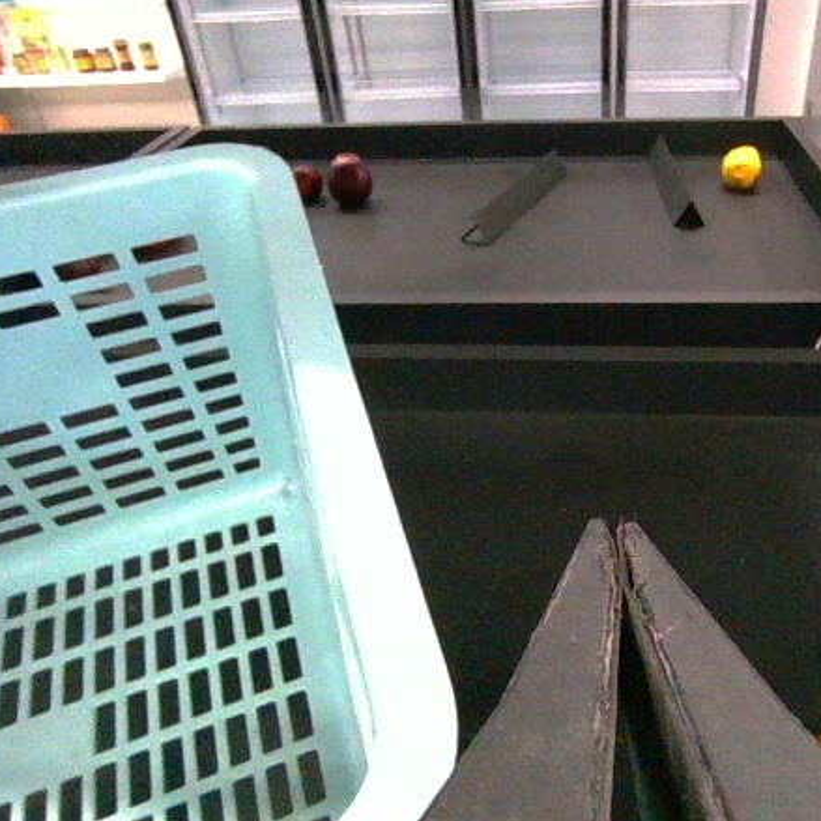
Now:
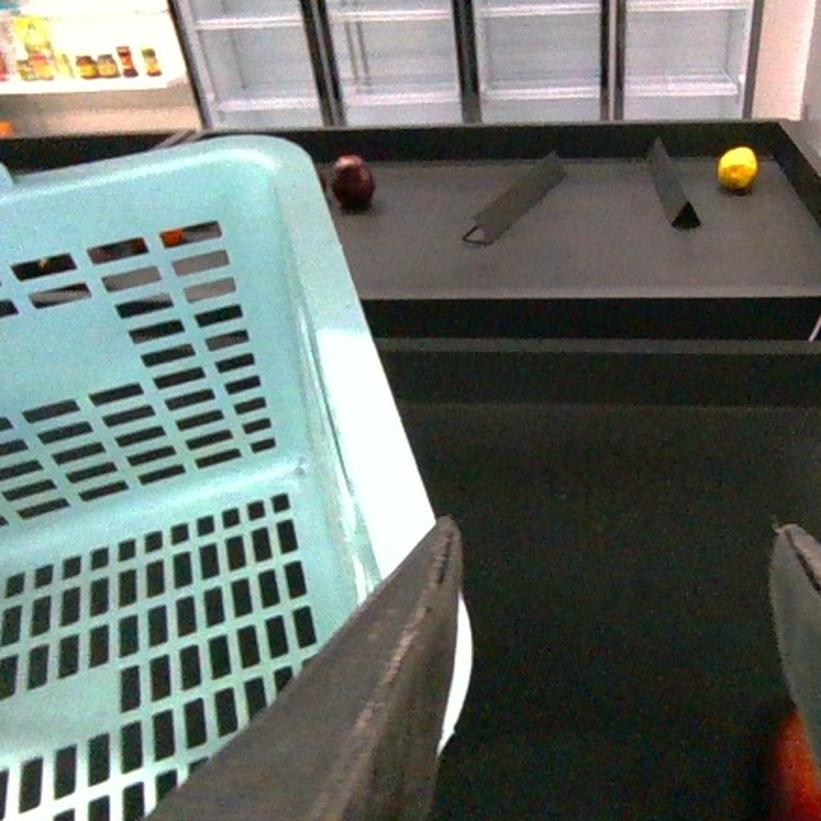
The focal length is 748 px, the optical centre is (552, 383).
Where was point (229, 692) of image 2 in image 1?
[209, 731]
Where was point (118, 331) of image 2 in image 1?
[90, 351]
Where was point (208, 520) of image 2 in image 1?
[190, 545]
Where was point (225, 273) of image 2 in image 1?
[202, 290]
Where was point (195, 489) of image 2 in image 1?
[176, 511]
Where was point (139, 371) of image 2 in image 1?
[113, 391]
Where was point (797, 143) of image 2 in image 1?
[801, 141]
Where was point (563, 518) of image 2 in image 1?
[563, 533]
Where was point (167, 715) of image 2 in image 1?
[144, 755]
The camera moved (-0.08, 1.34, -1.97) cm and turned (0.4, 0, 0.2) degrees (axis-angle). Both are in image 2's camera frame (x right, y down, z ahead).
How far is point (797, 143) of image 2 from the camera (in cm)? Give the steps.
Same point in image 1: (801, 141)
Lens distortion: small
Corrected for the turn = (801, 141) rotated by (-0.4, 0, -0.2) degrees = (800, 146)
Shift in x = 800 - 797 = 3 px, too small to triangulate
Depth ≈ 128.2 cm
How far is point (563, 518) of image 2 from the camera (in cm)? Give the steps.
Same point in image 1: (563, 533)
Lens distortion: small
Corrected for the turn = (563, 533) rotated by (-0.4, 0, -0.2) degrees = (564, 538)
Shift in y = 538 - 518 = 20 px
Pixels from centre = 538 - 383 = 155 px
Depth = (focal length · move down - pixels from centre · move ahead) / shift = (748 · 1.34 - 155 · (-1.97)) / 20 = (1002.32 - (-305.35)) / 20 = 1307.67 / 20 = 65.4 cm
